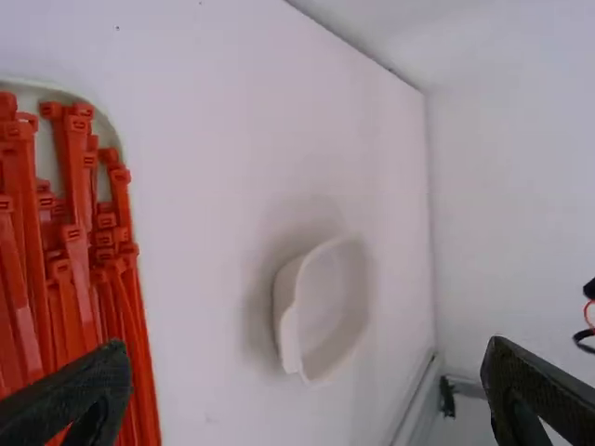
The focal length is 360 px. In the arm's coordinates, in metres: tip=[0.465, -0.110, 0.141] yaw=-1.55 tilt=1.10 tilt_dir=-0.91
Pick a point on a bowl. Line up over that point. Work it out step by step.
Bowl: pixel (321, 307)
Where the gripper would land: (46, 316)
Offset right in the image: about 0.312 m
Offset up in the image: about -0.026 m (as if seen from straight overhead; perspective puts the point's pixel above the landing spot)
Image right, in the arm's axes = (cos(yaw), sin(yaw)) = (cos(-1.55), sin(-1.55)) = (0.021, -1.000)
Image up, in the arm's axes = (-sin(yaw), cos(yaw)) = (1.000, 0.021)
Move = offset right * image right + offset up * image up = 0.312 * (0.021, -1.000) + (-0.026) * (1.000, 0.021) = (-0.019, -0.313) m
Target = tip + move = (0.465, -0.110) + (-0.019, -0.313) = (0.446, -0.423) m
Length of the move = sqrt((-0.019)^2 + (-0.313)^2) = 0.314 m
Lined up already (within 0.02 m)? 0.314 >= 0.02, so no
